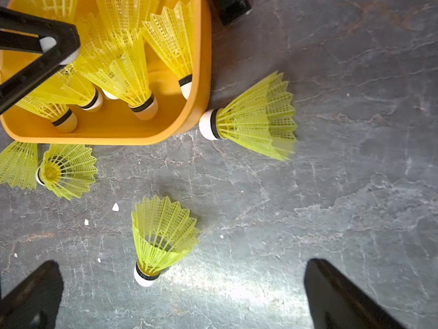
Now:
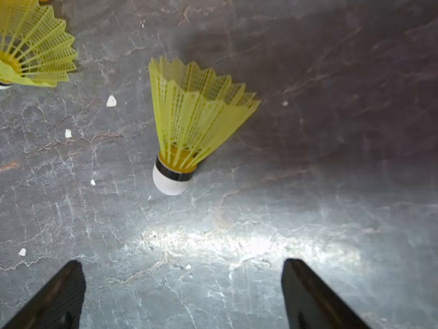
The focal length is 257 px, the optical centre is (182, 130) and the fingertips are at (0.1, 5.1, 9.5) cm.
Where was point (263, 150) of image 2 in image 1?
[206, 265]
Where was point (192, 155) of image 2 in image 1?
[155, 268]
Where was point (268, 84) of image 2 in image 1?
[212, 221]
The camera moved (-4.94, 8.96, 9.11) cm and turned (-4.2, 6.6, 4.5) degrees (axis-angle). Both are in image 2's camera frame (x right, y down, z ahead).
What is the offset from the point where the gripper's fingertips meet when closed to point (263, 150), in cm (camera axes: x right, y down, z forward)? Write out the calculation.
Match in image 1: (206, 265)
Lens distortion: small, but non-square pixels can throw off triangulation
Estimated depth ≈ 16.7 cm
Right of the camera = (x - centre x) · depth / focal length = (263 - 182) · 16.7 / 257 = 5.3 cm
Down from the camera = (y - centre y) · depth / focal length = (150 - 130) · 16.7 / 257 = 1.3 cm
From the fingertips = (right, down, depth) - fingertips = (5.3, 1.3, 16.7) - (0.1, 5.1, 9.5) = (5.2, -3.8, 7.2) cm
Is that point where the fingertips would close? no
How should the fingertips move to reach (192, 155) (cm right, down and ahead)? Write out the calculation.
Match in image 1: (155, 268)
Lens distortion: small, but non-square pixels can throw off triangulation
Estimated depth ≈ 15.1 cm
Right of the camera = (x - centre x) · depth / focal length = (192 - 182) · 15.1 / 257 = 0.6 cm
Down from the camera = (y - centre y) · depth / focal length = (155 - 130) · 15.1 / 257 = 1.5 cm
From the fingertips = (right, down, depth) - fingertips = (0.6, 1.5, 15.1) - (0.1, 5.1, 9.5) = (0.5, -3.6, 5.6) cm
Is that point where the fingertips would close? no
